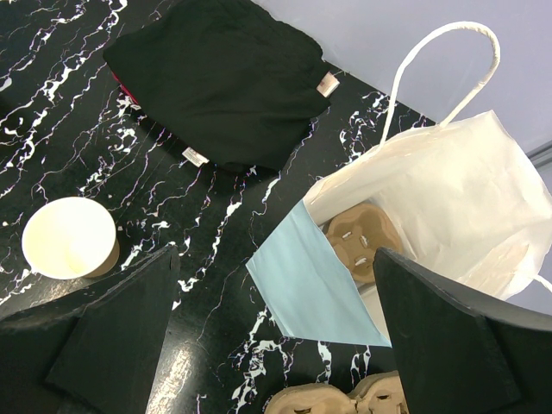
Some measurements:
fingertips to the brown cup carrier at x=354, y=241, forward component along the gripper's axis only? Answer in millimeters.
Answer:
197 millimeters
